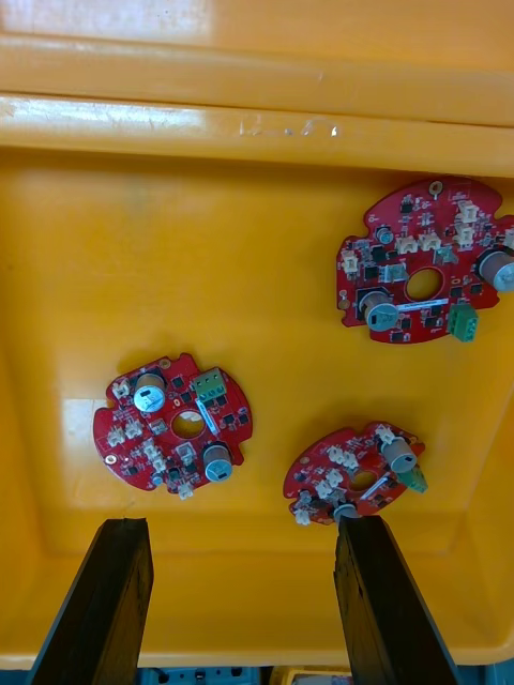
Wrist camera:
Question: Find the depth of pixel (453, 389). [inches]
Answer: About 10.0 inches.

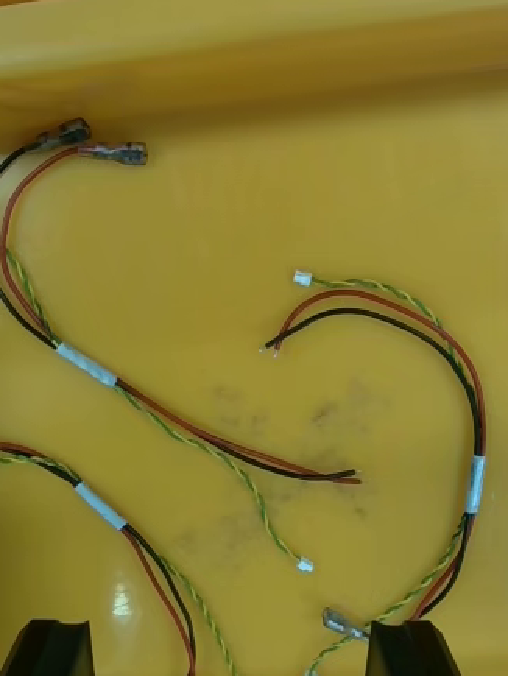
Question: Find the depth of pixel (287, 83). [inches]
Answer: About 7.3 inches.

